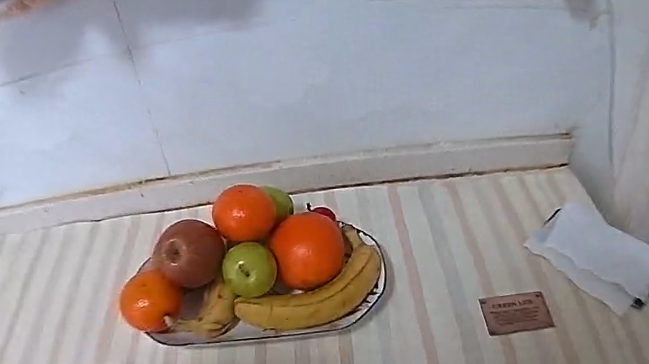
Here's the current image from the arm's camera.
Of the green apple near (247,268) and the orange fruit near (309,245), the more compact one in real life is the green apple.
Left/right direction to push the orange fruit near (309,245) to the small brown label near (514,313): right.
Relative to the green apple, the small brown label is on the right in the image.
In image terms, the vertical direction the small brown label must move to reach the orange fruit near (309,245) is up.
